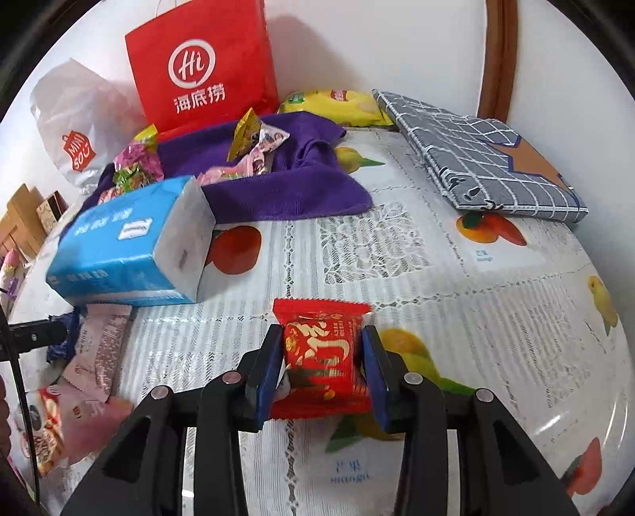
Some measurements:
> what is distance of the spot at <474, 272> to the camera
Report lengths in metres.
Roughly 0.155 m.
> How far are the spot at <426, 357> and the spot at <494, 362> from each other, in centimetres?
I get 4.7 cm.
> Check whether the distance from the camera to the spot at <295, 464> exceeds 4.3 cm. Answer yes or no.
yes
